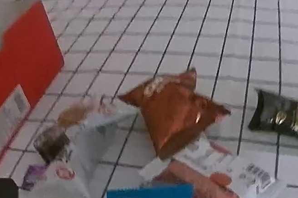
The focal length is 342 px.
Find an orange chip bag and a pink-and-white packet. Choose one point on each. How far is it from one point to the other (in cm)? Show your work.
Orange chip bag: pixel (177, 113), depth ≈ 29.7 cm
Pink-and-white packet: pixel (222, 177), depth ≈ 25.7 cm
Difference across the image ≈ 6.2 cm
Depth difference = 29.7 − 25.7 = 4.0 cm
Straight-line distance = √(difference across the image² + depth difference²) = √(6.2² + 4.0²) = 7.4 cm
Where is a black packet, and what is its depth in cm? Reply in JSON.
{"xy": [286, 113], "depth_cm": 30.2}
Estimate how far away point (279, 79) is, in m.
0.373
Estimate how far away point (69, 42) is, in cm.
49.1
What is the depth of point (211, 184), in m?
0.254
